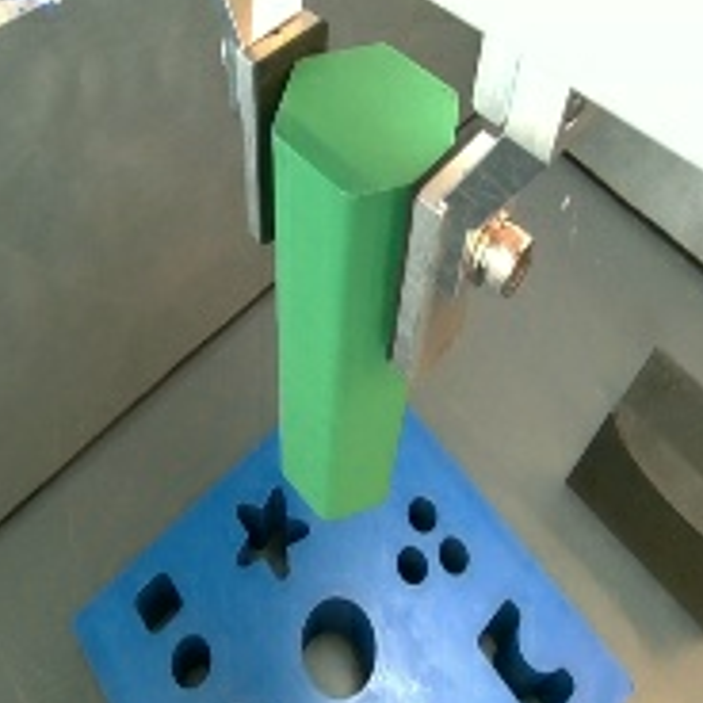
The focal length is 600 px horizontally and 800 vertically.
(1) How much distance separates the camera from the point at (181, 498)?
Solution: Around 41.6 centimetres
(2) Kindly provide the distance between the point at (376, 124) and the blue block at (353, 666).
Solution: Around 30.5 centimetres
